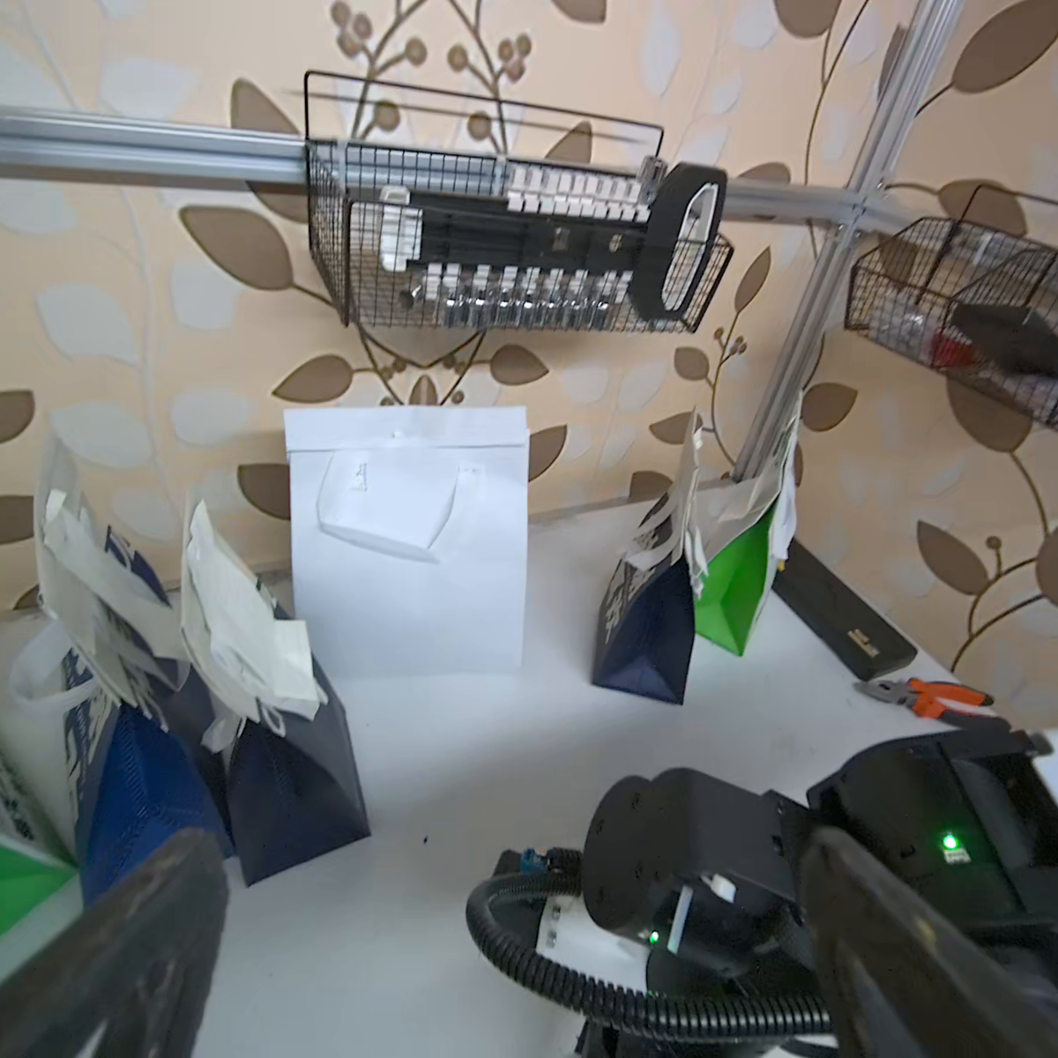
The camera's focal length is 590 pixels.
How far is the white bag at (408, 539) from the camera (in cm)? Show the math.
True span ≈ 25.3 cm
Edges: (406, 408), (411, 674)
Apparent span = √((411 − 406)² + (674 − 408)²) = 266 px
Depth = focal length × true span ÷ apparent span = 590 × 25.3 ÷ 266 = 56.1 cm
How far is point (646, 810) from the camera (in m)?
0.25
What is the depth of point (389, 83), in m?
0.52
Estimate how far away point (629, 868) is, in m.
0.24
